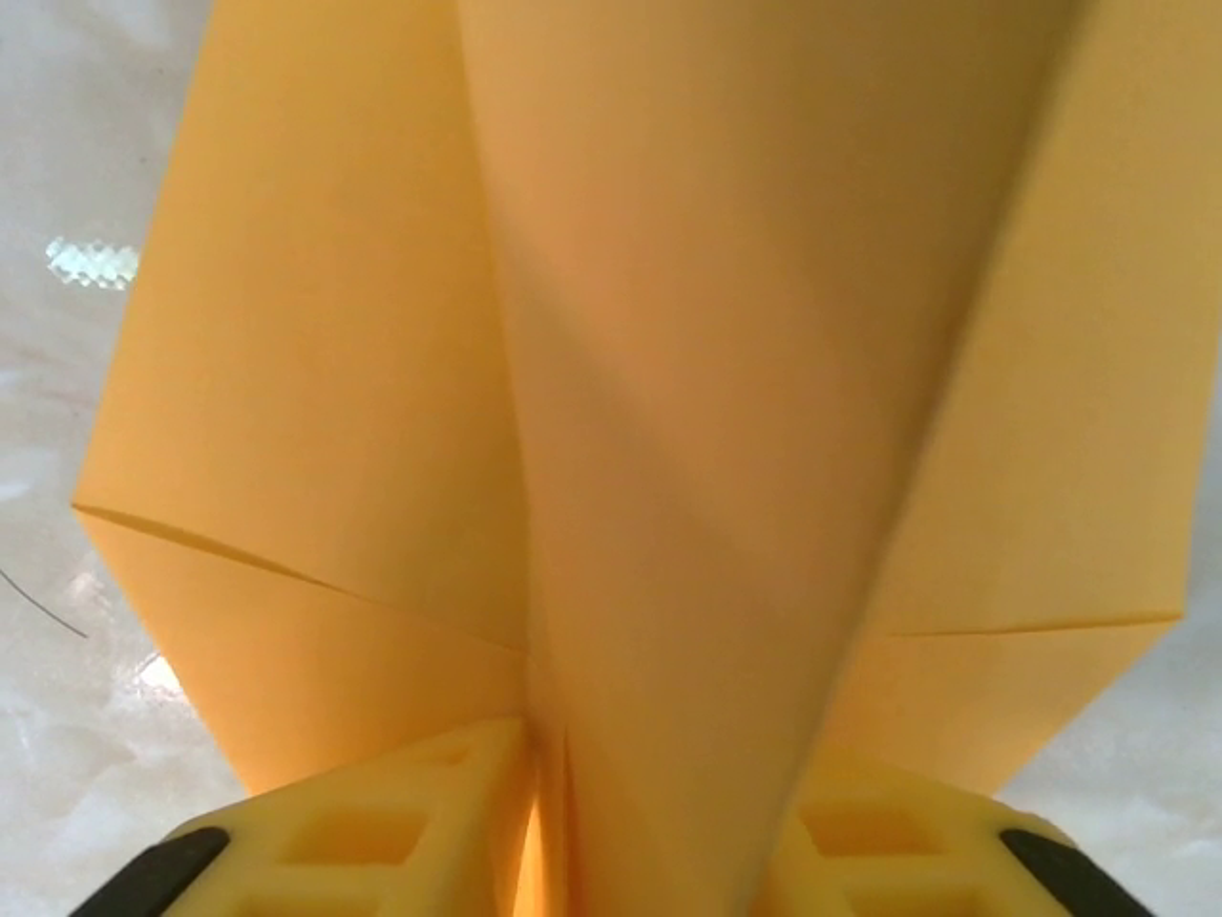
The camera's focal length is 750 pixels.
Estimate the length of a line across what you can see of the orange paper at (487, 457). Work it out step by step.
Actual size ≈ 12.0 cm
Opposite edges: (88, 457), (1198, 457)
Size in pixels = 1198 − 88 = 1110 px
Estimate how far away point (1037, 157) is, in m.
0.076
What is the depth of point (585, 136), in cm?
7.0
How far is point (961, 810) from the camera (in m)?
0.066
